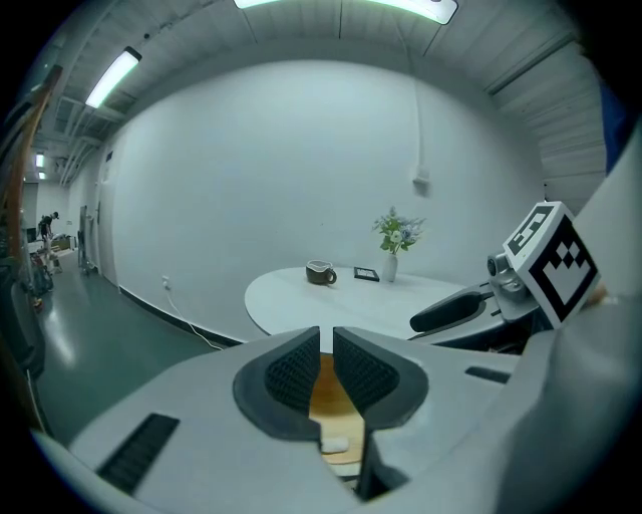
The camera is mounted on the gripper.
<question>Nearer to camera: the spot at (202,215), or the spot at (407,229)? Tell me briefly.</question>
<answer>The spot at (407,229).</answer>
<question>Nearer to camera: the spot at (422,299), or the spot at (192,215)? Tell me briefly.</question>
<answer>The spot at (422,299).</answer>
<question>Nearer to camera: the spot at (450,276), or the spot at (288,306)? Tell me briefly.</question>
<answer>The spot at (288,306).</answer>
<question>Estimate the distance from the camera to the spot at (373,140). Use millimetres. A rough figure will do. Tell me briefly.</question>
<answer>It's roughly 717 mm from the lens.</answer>
